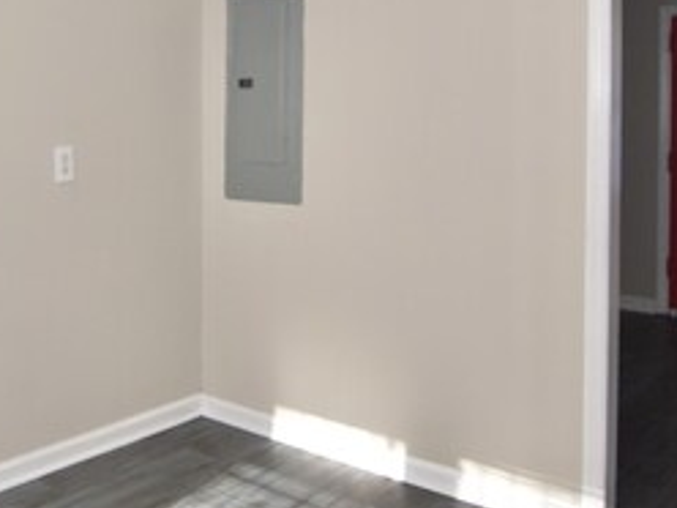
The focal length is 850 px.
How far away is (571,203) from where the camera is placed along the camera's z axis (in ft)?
10.6

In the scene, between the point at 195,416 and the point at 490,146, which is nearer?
the point at 490,146

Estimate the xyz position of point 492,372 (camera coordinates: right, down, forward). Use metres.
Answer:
(0.53, 0.41, 3.44)

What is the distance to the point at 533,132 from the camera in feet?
10.7

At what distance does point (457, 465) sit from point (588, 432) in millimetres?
507

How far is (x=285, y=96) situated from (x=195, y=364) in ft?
4.40

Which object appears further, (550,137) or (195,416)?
(195,416)

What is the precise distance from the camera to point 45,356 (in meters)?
3.29

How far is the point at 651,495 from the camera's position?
3698 millimetres

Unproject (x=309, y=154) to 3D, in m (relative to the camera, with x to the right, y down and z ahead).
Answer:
(-0.13, -0.43, 3.71)

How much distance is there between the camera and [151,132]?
368 cm

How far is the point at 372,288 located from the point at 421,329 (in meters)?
0.25

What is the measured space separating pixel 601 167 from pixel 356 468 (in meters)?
1.52

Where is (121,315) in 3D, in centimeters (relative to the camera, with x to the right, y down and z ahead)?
(-94, 27, 364)

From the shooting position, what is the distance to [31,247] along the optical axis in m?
3.17

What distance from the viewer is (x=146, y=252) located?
3741mm

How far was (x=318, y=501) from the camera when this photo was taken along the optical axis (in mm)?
3370

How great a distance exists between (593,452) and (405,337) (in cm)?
73

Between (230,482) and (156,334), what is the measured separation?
2.47 feet

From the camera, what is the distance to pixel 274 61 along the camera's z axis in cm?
374
